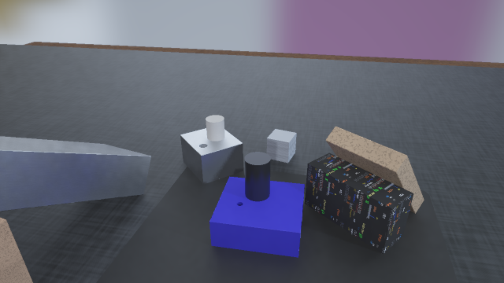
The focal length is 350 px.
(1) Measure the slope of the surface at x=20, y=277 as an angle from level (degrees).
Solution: Approximately 90 deg
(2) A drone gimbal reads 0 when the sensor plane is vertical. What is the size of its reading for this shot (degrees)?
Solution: Approximately 28 deg
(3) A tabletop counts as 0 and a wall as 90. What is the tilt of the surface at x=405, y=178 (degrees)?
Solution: Approximately 90 deg
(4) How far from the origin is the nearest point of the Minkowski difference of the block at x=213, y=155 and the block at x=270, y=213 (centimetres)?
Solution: Approximately 4.4 centimeters
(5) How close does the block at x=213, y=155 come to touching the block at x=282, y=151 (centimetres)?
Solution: Approximately 4.6 centimeters
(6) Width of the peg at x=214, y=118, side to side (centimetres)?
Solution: Approximately 2.4 centimeters
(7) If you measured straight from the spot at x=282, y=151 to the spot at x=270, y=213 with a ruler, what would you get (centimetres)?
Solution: Approximately 15.7 centimeters
